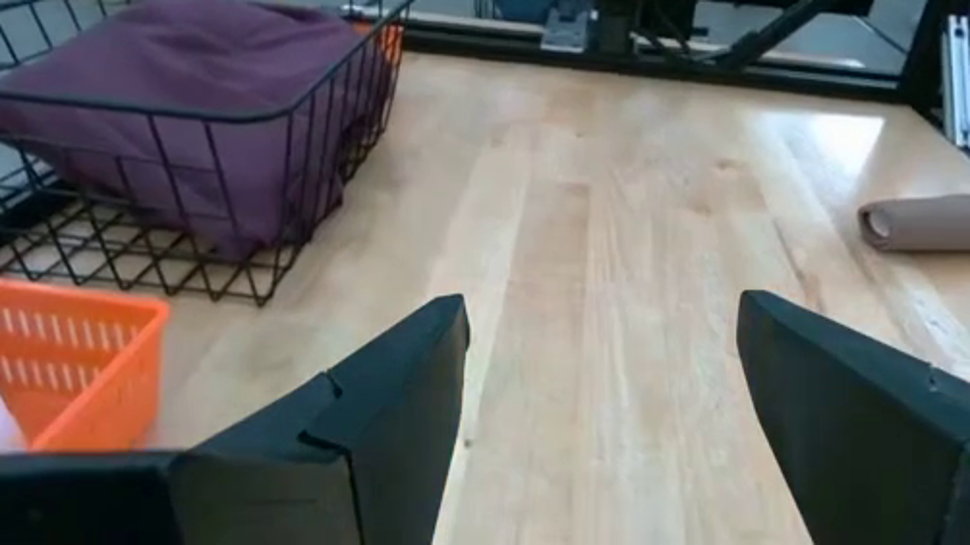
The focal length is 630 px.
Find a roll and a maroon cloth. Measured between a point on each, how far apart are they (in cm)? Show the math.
Roll: at (955, 223), depth ≈ 43.7 cm
Maroon cloth: at (199, 53), depth ≈ 42.1 cm
Gap in the image plane ≈ 53.6 cm
Depth gap = 43.7 − 42.1 = 1.6 cm
Straight-line distance = √(gap in the image plane² + depth gap²) = √(53.6² + 1.6²) = 53.6 cm
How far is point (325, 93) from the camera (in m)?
0.414
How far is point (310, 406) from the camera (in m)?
0.066
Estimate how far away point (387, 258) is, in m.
0.389
